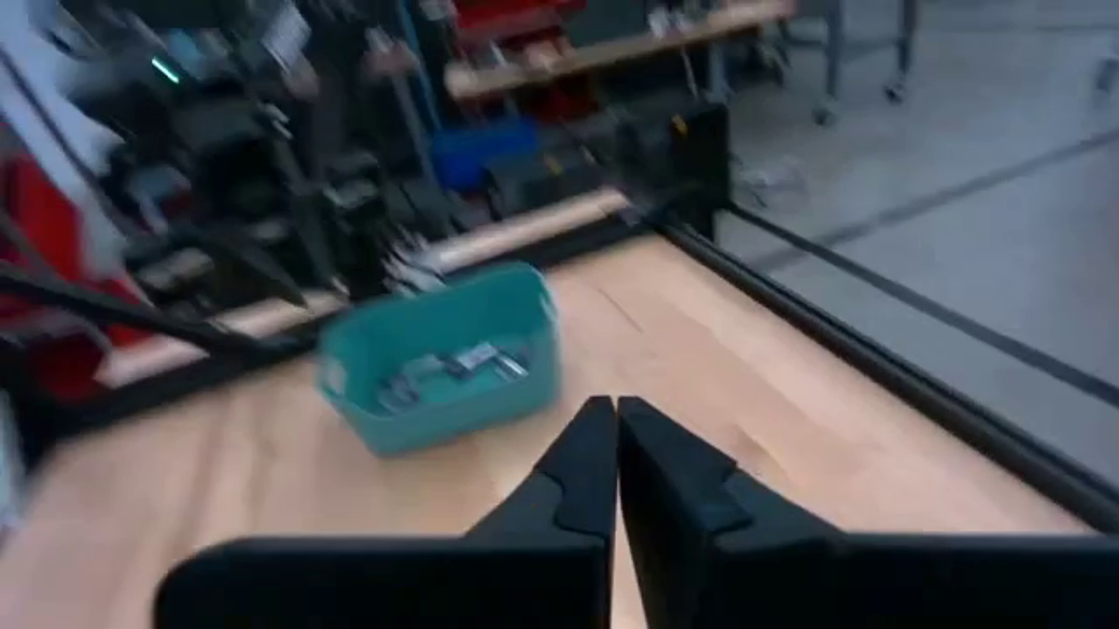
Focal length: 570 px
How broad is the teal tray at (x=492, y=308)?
Maybe 7.4 in.
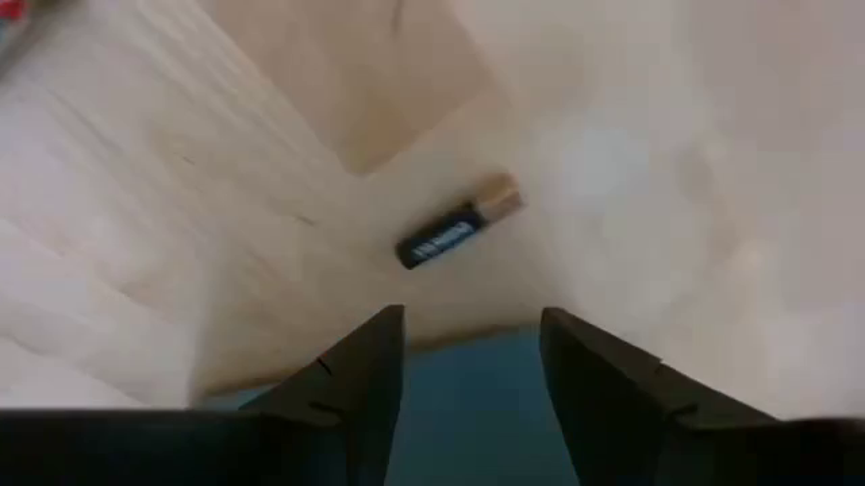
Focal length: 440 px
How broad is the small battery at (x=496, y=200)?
Maybe 0.4 in.
